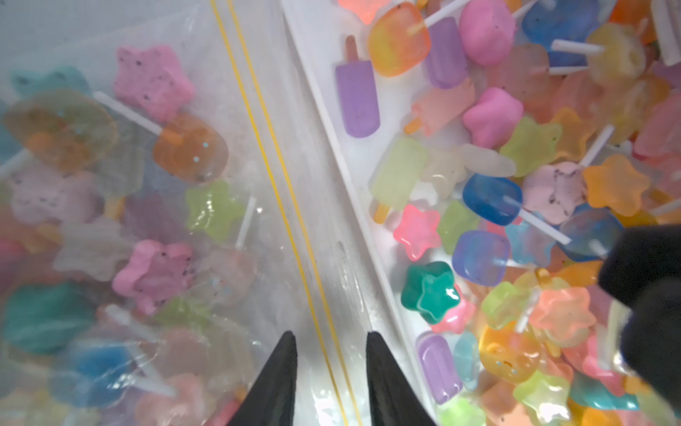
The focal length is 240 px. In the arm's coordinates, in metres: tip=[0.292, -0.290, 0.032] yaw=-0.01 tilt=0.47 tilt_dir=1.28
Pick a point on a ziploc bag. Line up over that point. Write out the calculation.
Ziploc bag: at (154, 295)
Going straight down, the gripper lands at: (332, 329)
Gap right in the picture ~ -0.064 m
Gap up in the picture ~ 0.022 m
Picture right, in the arm's axes = (cos(yaw), sin(yaw)) = (cos(-0.01), sin(-0.01)) = (1.000, -0.010)
Picture up, in the arm's axes = (-sin(yaw), cos(yaw)) = (0.010, 1.000)
Move = gap right * picture right + gap up * picture up = -0.064 * (1.000, -0.010) + 0.022 * (0.010, 1.000) = (-0.064, 0.023) m
Goal = tip + move = (0.292, -0.290) + (-0.064, 0.023) = (0.228, -0.267) m
Length of the move = sqrt((-0.064)**2 + 0.023**2) = 0.068 m
Lined up before moving (within 0.02 m)? 0.068 >= 0.02, so no
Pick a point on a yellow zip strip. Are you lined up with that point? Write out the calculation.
Yellow zip strip: at (225, 39)
Going straight down, the gripper lands at: (332, 329)
Gap right in the picture ~ -0.042 m
Gap up in the picture ~ 0.113 m
Picture right, in the arm's axes = (cos(yaw), sin(yaw)) = (cos(-0.01), sin(-0.01)) = (1.000, -0.010)
Picture up, in the arm's axes = (-sin(yaw), cos(yaw)) = (0.010, 1.000)
Move = gap right * picture right + gap up * picture up = -0.042 * (1.000, -0.010) + 0.113 * (0.010, 1.000) = (-0.041, 0.113) m
Goal = tip + move = (0.292, -0.290) + (-0.041, 0.113) = (0.251, -0.177) m
Length of the move = sqrt((-0.041)**2 + 0.113**2) = 0.120 m
Lined up (within 0.02 m)? 0.120 >= 0.02, so no
